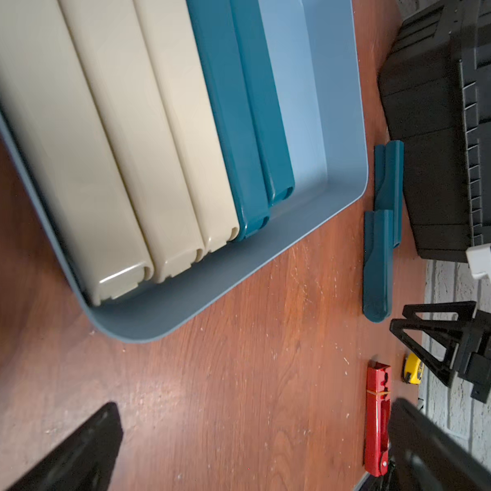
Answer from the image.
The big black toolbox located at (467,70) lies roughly 0.422 m from the fingertips.
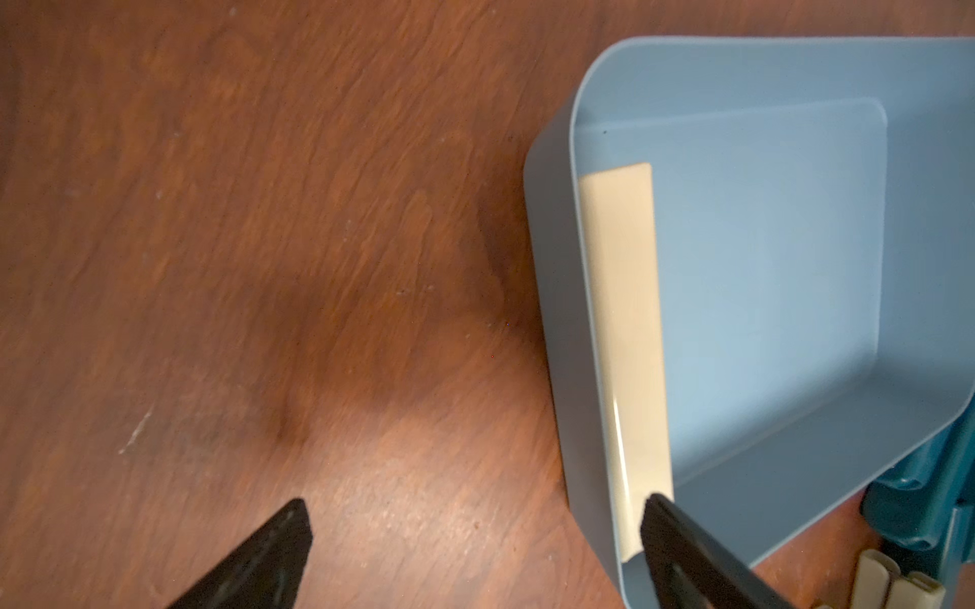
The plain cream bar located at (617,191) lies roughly 0.092 m from the fingertips.
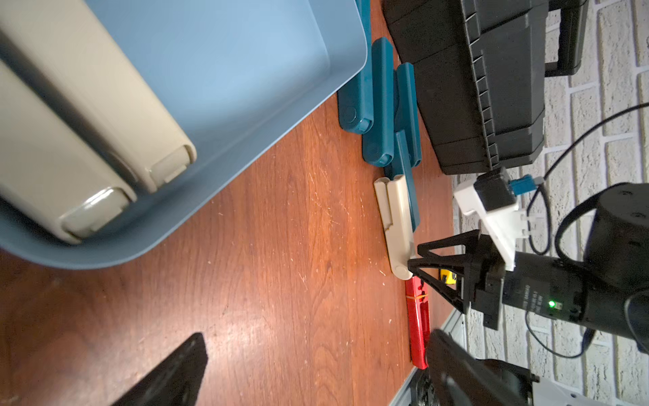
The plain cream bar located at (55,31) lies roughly 0.141 m from the fingertips.
